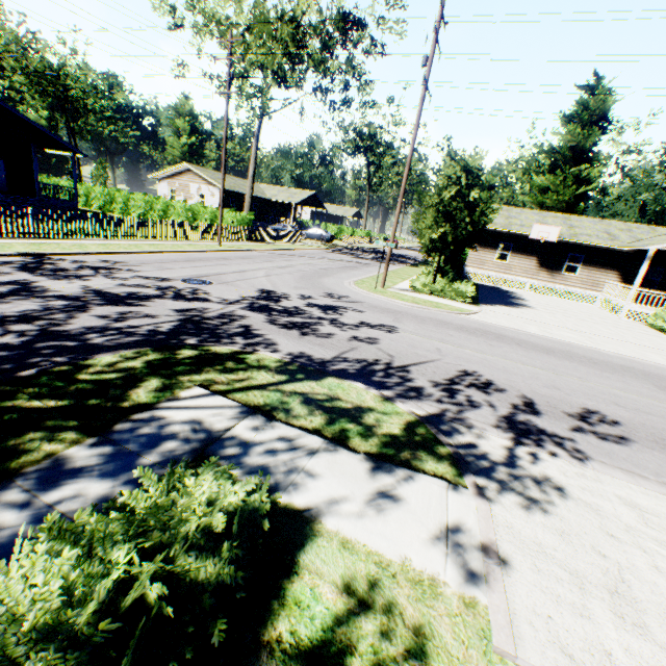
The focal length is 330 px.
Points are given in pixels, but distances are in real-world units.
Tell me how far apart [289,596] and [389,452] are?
7.24 feet

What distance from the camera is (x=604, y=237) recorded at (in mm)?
24797

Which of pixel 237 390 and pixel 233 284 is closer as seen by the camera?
pixel 237 390

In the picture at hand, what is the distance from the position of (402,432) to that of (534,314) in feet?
53.0

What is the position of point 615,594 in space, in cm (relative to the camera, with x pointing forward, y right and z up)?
(316, 268, -248)

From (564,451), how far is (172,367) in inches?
263

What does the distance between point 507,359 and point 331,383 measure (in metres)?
6.09

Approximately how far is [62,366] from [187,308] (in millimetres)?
4146

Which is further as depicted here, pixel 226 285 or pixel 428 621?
pixel 226 285

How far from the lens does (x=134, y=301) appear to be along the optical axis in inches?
355

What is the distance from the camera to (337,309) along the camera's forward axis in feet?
38.8

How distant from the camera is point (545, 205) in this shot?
35.5m

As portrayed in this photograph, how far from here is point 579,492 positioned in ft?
14.7

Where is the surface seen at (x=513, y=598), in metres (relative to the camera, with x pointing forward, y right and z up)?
(2.98, 1.62, -2.38)

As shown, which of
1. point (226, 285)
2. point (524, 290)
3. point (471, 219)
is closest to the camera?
point (226, 285)

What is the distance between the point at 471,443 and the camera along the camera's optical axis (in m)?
5.16

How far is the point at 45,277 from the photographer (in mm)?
9781

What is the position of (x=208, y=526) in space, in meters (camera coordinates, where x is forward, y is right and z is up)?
(2.56, -0.96, -1.48)

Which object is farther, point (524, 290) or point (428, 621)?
point (524, 290)

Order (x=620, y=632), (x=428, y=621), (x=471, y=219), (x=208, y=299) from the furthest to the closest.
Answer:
(x=471, y=219), (x=208, y=299), (x=620, y=632), (x=428, y=621)

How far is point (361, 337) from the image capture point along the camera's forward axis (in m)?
9.32

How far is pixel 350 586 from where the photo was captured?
9.32 feet

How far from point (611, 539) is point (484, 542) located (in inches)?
64.9
